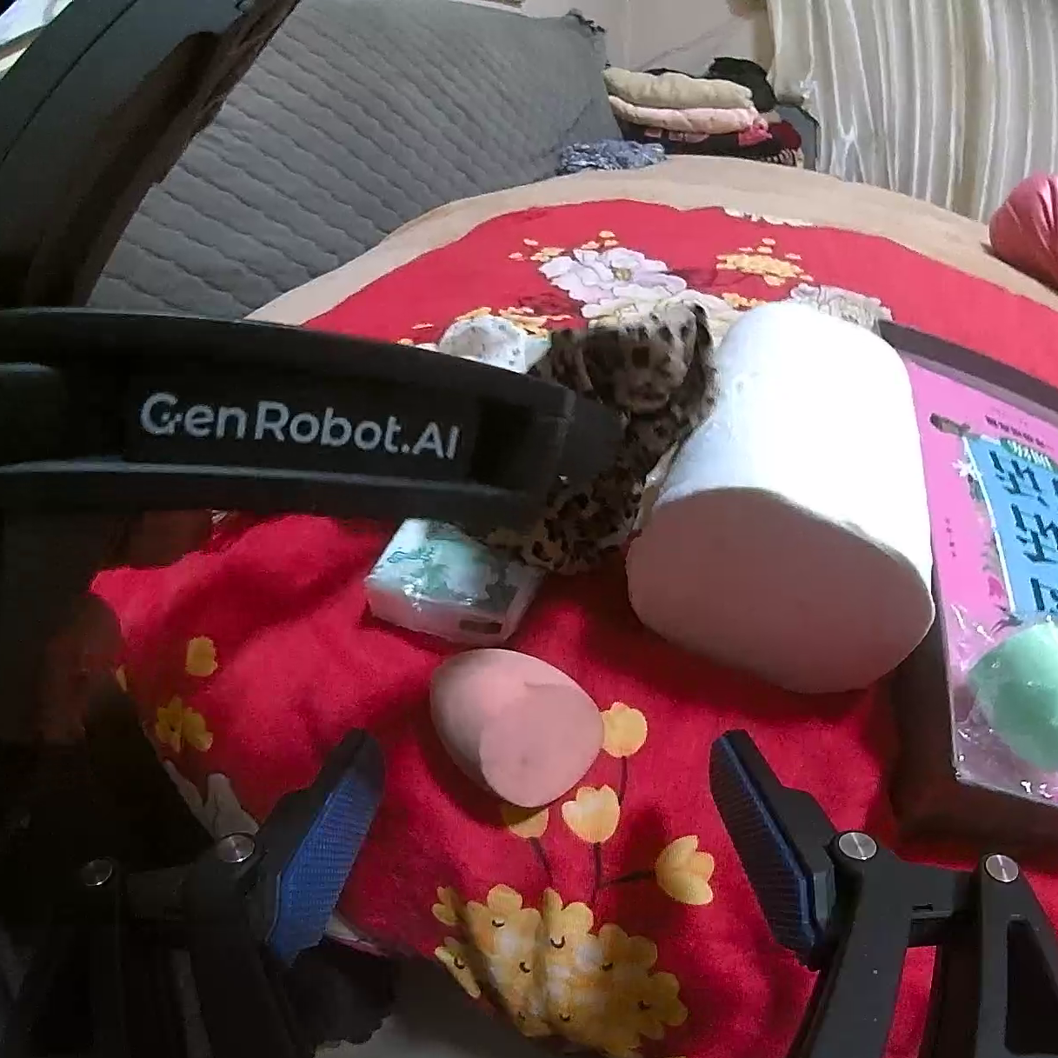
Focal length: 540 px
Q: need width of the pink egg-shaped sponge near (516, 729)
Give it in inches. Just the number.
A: 2.1
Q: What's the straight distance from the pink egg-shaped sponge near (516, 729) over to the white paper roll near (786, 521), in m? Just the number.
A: 0.086
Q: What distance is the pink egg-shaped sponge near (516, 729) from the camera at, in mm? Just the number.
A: 137
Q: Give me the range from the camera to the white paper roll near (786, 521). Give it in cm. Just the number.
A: 12.2
